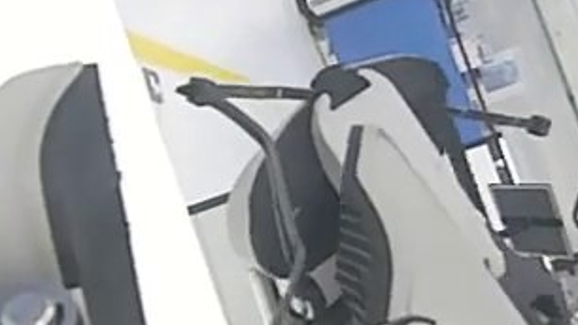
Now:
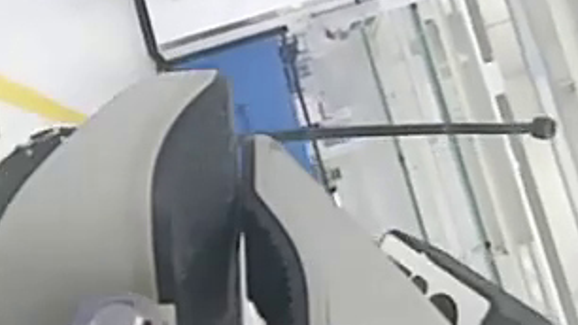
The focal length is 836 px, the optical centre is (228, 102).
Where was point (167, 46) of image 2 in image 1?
[317, 1]
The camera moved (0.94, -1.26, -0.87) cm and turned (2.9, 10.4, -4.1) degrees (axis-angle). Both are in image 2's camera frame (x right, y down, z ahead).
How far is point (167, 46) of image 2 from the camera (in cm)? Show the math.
Match in image 1: (317, 1)
Lens distortion: small
With the camera's turn undone = (317, 1) rotated by (-2.9, -10.4, 4.1) degrees = (170, 45)
Shift in x = 170 - 167 = 3 px, too small to triangulate
Depth ≈ 333.0 cm
